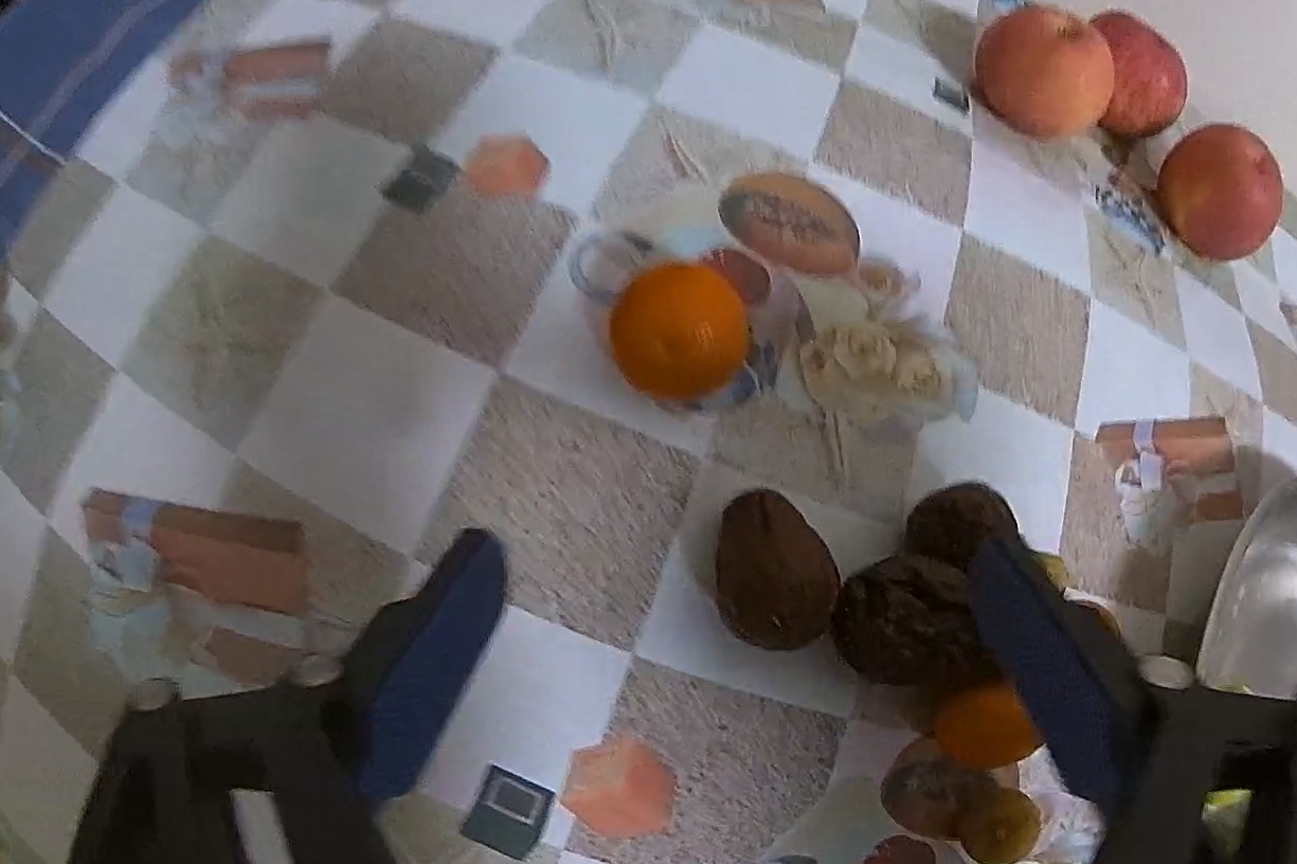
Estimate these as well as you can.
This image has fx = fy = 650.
Q1. Give your best guess for how wide the orange seen at (681,322) is. Measure in centimetres.
A1. 3.9

Q2. Along the viewing direction, how far away is the orange seen at (681,322), in centimetres?
A2. 17.2

